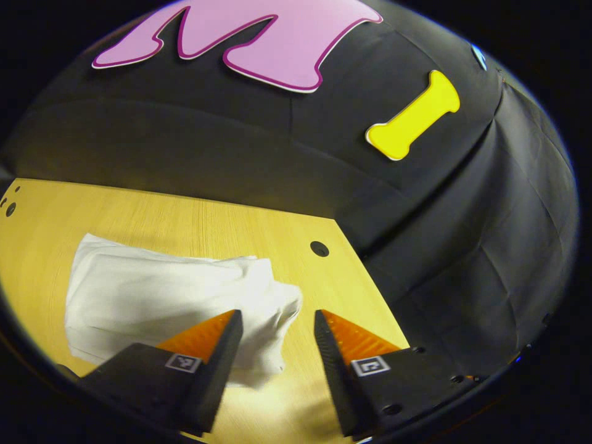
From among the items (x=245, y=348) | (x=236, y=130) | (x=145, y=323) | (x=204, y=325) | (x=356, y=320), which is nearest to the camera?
(x=204, y=325)

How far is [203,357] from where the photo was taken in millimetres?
66

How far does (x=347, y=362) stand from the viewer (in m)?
0.072

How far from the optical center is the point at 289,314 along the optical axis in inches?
11.00

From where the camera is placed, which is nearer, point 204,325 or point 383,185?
point 204,325

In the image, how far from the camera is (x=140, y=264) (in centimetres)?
20.4

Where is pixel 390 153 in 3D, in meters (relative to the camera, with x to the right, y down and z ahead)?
(0.220, -0.179, 0.394)

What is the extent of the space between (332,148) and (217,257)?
31.2cm

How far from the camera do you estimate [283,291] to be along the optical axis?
12.27 inches

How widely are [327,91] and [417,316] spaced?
888 mm

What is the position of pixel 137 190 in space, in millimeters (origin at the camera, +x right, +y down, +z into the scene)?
(-343, -81, 326)

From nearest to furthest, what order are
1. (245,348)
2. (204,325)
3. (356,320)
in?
(204,325) → (245,348) → (356,320)

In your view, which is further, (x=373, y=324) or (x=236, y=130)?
(x=373, y=324)

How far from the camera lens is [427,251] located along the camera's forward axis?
2.070 ft

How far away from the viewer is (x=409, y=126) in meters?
0.333

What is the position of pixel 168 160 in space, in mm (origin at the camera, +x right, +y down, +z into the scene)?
(-216, -123, 272)

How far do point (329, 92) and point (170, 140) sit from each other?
26.4 cm

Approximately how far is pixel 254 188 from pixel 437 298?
79.9cm

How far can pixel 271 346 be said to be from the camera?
0.216 meters

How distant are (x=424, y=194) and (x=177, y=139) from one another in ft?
2.399

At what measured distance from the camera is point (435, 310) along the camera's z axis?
0.565 m

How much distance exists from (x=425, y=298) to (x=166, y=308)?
857 mm

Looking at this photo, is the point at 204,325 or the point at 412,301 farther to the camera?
the point at 412,301
